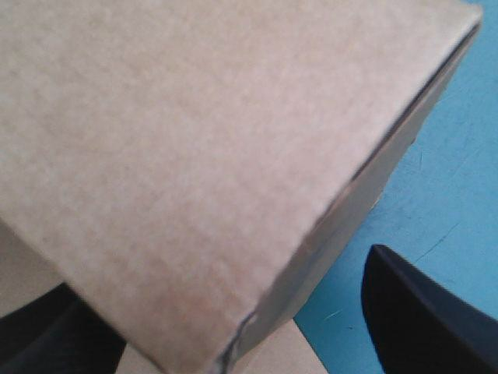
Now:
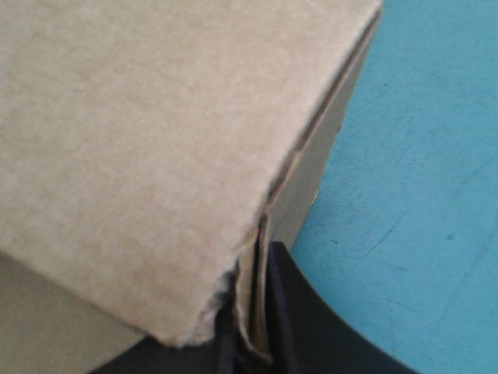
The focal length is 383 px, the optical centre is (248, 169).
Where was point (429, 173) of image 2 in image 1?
[486, 184]
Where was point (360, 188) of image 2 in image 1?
[412, 193]
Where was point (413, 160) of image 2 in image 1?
[470, 170]
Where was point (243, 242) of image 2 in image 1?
moved
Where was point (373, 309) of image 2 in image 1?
hidden
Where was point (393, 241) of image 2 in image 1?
[443, 251]
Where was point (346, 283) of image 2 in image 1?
hidden
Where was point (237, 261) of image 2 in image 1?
moved
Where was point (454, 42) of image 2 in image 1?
out of view
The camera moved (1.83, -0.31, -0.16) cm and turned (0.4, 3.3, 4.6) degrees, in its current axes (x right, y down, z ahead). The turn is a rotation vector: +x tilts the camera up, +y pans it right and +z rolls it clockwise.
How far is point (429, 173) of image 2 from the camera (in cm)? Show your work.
Same point in image 1: (486, 184)
Lens distortion: small
With the camera's turn undone = (486, 184) rotated by (-0.4, -3.3, -4.6) degrees = (457, 168)
Shift in x = 457 - 429 = 28 px
Pixels from centre = 457 - 248 = 209 px
Depth = (focal length * move right - pixels from centre * move ahead) / shift = (383 * 1.83 - 209 * (-0.16)) / 28 = (700.89 - (-33.44)) / 28 = 734.33 / 28 = 26.2 cm
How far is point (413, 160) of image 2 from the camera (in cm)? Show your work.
Same point in image 1: (470, 170)
Lens distortion: small
With the camera's turn undone = (470, 170) rotated by (-0.4, -3.3, -4.6) degrees = (441, 156)
Shift in x = 441 - 413 = 28 px
Pixels from centre = 441 - 248 = 193 px
Depth = (focal length * move right - pixels from centre * move ahead) / shift = (383 * 1.83 - 193 * (-0.16)) / 28 = (700.89 - (-30.88)) / 28 = 731.77 / 28 = 26.1 cm
